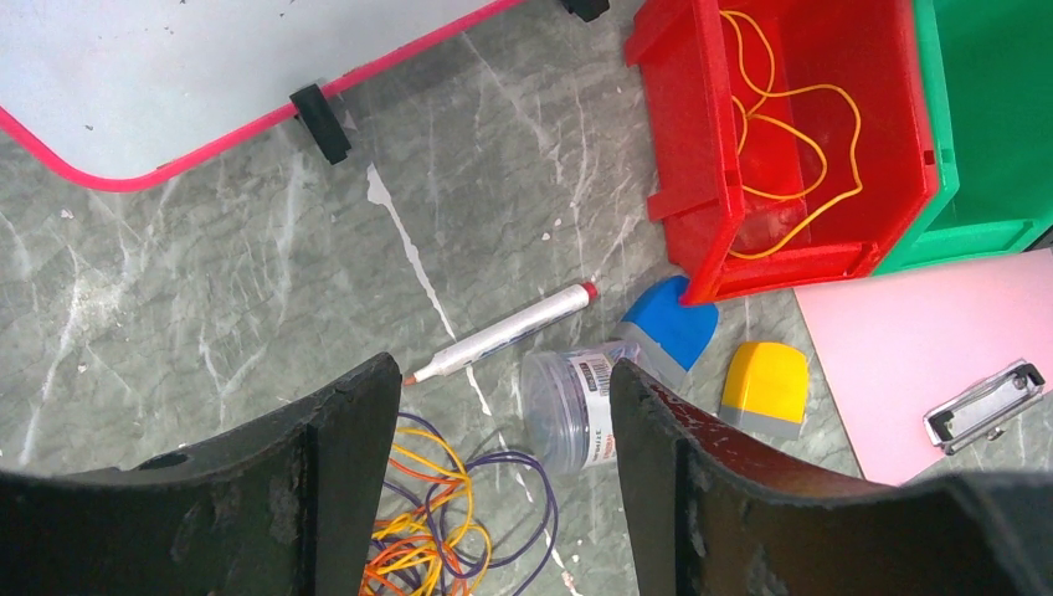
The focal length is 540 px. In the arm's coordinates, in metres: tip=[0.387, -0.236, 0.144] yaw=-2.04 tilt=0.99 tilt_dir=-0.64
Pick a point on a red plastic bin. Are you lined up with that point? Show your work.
Red plastic bin: at (842, 40)
Where the gripper would land if lowered vertically: (452, 355)
Gap right in the image ≈ 0.205 m
Gap up in the image ≈ 0.173 m
Image right, in the arm's axes = (cos(yaw), sin(yaw)) = (cos(-2.04), sin(-2.04)) = (-0.452, -0.892)
Image up, in the arm's axes = (-sin(yaw), cos(yaw)) = (0.892, -0.452)
Move = gap right × image right + gap up × image up = 0.205 × (-0.452, -0.892) + 0.173 × (0.892, -0.452) = (0.062, -0.261) m
New position = tip + move = (0.387, -0.236) + (0.062, -0.261) = (0.449, -0.497) m
Distance to move = √(0.062² + (-0.261)²) = 0.268 m
Lined up (within 0.02 m)? 0.268 ≥ 0.02, so no
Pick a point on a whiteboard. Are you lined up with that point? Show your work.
Whiteboard: at (137, 77)
Where the gripper would land if lowered vertically: (452, 355)
Gap right in the image ≈ -0.127 m
Gap up in the image ≈ 0.105 m
Image right, in the arm's axes = (cos(yaw), sin(yaw)) = (cos(-2.04), sin(-2.04)) = (-0.452, -0.892)
Image up, in the arm's axes = (-sin(yaw), cos(yaw)) = (0.892, -0.452)
Move = gap right × image right + gap up × image up = -0.127 × (-0.452, -0.892) + 0.105 × (0.892, -0.452) = (0.151, 0.066) m
New position = tip + move = (0.387, -0.236) + (0.151, 0.066) = (0.538, -0.170) m
Distance to move = √(0.151² + 0.066²) = 0.165 m
Lined up (within 0.02 m)? 0.165 ≥ 0.02, so no
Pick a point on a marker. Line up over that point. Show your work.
Marker: at (568, 301)
Where the gripper would land if lowered vertically: (452, 355)
Gap right in the image ≈ 0.060 m
Gap up in the image ≈ 0.029 m
Image right, in the arm's axes = (cos(yaw), sin(yaw)) = (cos(-2.04), sin(-2.04)) = (-0.452, -0.892)
Image up, in the arm's axes = (-sin(yaw), cos(yaw)) = (0.892, -0.452)
Move = gap right × image right + gap up × image up = 0.060 × (-0.452, -0.892) + 0.029 × (0.892, -0.452) = (-0.001, -0.067) m
New position = tip + move = (0.387, -0.236) + (-0.001, -0.067) = (0.386, -0.303) m
Distance to move = √((-0.001)² + (-0.067)²) = 0.067 m
Lined up before the move (within 0.02 m)? 0.067 ≥ 0.02, so no
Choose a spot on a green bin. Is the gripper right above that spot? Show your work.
Green bin: at (985, 46)
Where the gripper would land if lowered vertically: (452, 355)
Gap right in the image ≈ 0.324 m
Gap up in the image ≈ 0.195 m
Image right, in the arm's axes = (cos(yaw), sin(yaw)) = (cos(-2.04), sin(-2.04)) = (-0.452, -0.892)
Image up, in the arm's axes = (-sin(yaw), cos(yaw)) = (0.892, -0.452)
Move = gap right × image right + gap up × image up = 0.324 × (-0.452, -0.892) + 0.195 × (0.892, -0.452) = (0.027, -0.377) m
New position = tip + move = (0.387, -0.236) + (0.027, -0.377) = (0.414, -0.613) m
Distance to move = √(0.027² + (-0.377)²) = 0.378 m
Lined up (within 0.02 m)? 0.378 ≥ 0.02, so no
